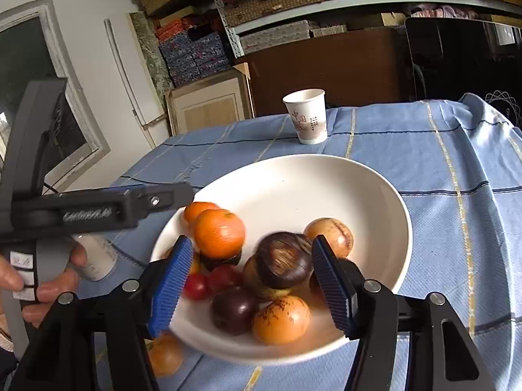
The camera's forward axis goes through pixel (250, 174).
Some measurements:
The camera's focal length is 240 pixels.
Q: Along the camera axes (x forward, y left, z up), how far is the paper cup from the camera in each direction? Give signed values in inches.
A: (14.7, -3.5, 4.1)
